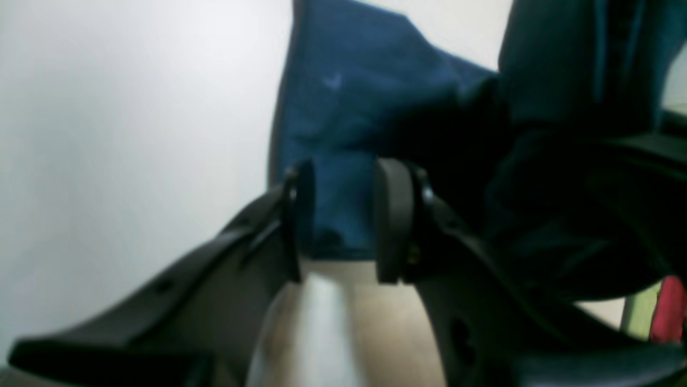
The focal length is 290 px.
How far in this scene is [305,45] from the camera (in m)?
0.164

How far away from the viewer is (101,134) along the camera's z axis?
120 mm

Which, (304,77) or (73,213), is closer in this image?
(73,213)

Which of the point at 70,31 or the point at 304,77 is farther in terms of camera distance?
the point at 304,77

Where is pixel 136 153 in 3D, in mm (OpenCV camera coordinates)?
(-93, -19, 127)

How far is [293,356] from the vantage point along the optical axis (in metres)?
0.161

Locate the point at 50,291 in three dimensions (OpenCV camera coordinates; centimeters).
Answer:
(-11.9, 3.8, 11.3)

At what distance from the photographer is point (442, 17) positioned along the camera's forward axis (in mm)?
231

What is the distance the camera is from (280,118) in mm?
160

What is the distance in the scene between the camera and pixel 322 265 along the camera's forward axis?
0.168m

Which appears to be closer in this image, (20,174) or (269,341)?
(20,174)

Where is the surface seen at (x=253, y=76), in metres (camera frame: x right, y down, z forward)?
(-0.051, -0.063, 0.153)

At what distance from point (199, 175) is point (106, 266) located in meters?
0.053

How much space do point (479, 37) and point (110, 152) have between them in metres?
0.281

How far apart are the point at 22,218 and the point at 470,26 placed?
0.310 metres

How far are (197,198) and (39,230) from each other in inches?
2.24

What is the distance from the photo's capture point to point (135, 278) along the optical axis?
0.420 feet

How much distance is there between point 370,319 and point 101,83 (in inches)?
7.26

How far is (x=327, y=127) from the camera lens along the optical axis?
0.168 metres

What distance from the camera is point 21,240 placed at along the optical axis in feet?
0.357

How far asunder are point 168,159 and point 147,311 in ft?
0.332
